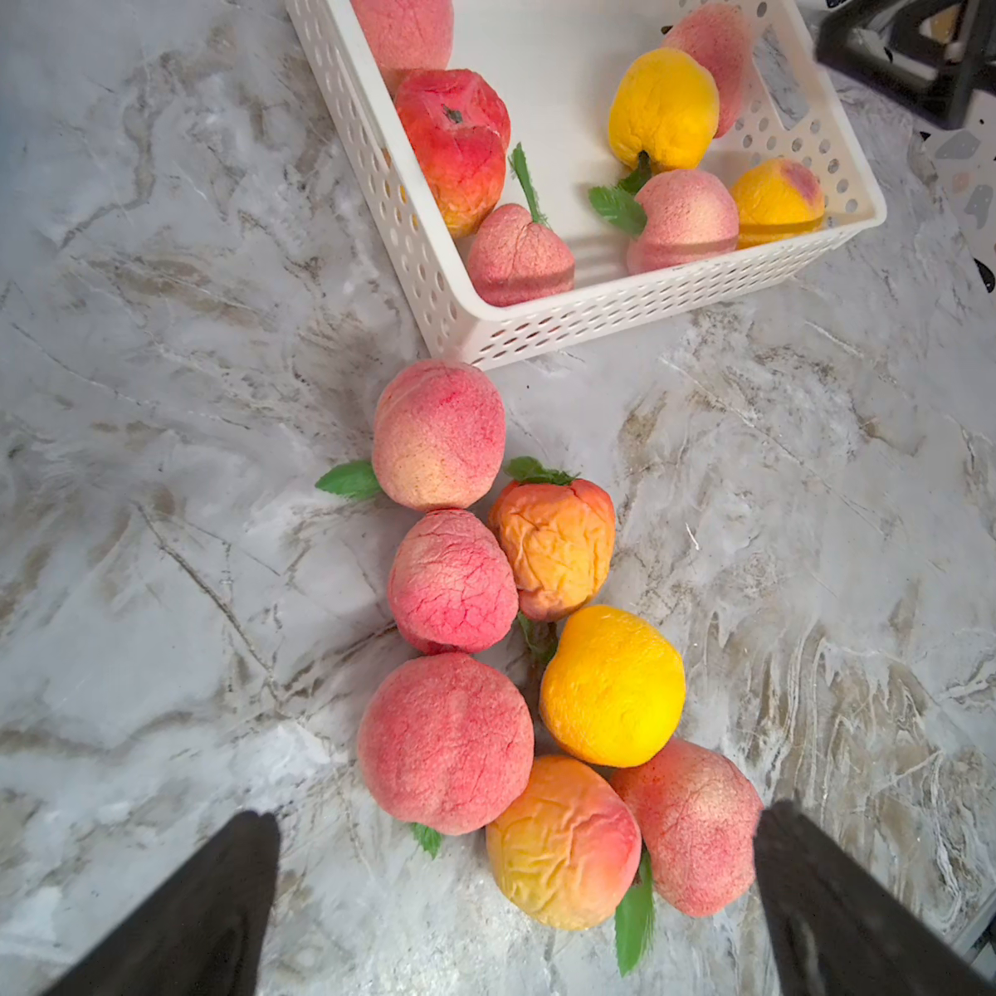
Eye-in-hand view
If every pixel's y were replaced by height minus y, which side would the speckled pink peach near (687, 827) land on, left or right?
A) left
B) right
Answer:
B
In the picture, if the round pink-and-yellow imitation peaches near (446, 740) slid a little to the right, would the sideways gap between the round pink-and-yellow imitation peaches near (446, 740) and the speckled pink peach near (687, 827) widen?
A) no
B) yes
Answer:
A
